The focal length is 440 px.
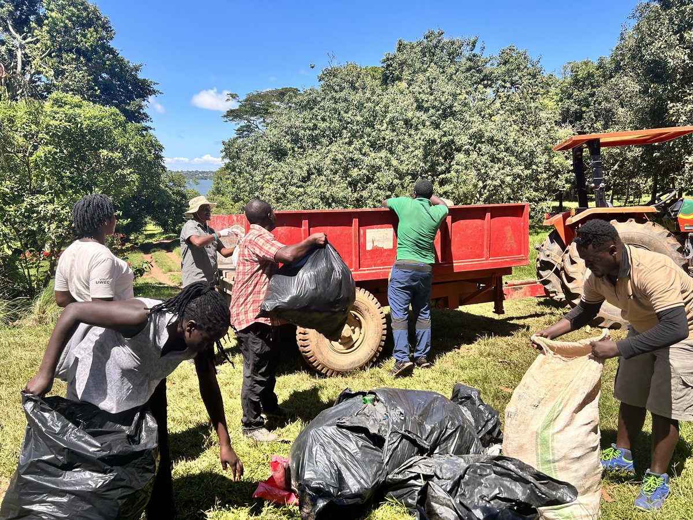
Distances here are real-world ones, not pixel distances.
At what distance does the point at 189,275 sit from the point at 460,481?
11.9 ft

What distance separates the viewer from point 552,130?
589 inches

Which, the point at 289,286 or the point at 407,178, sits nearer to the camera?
the point at 289,286

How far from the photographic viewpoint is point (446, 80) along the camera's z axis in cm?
1723

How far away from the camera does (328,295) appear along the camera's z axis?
3266mm

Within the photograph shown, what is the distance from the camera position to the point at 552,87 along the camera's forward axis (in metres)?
26.2

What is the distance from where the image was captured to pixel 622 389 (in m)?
2.74

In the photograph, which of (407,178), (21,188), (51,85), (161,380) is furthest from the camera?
(51,85)

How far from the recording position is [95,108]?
17203 mm

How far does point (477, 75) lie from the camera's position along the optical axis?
85.8ft

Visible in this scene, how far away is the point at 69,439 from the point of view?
169cm

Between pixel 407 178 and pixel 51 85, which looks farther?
pixel 51 85

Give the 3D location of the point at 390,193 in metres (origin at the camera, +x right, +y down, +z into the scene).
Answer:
(1.17, -1.77, 11.61)

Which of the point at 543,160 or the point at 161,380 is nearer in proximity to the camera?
the point at 161,380

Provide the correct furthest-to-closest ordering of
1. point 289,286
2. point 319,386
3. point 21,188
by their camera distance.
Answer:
1. point 21,188
2. point 319,386
3. point 289,286

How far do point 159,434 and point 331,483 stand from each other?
38.3 inches

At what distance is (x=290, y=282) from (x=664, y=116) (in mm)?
14742

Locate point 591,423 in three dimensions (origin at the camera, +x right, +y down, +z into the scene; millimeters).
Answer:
(1317, 878, 2354)

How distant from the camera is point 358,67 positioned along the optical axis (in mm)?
26875

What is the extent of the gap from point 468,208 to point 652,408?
296cm

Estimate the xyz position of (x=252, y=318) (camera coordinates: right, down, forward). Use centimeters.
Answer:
(-71, 44, 330)

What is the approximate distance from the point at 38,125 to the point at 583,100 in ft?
75.4

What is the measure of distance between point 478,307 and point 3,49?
3191cm
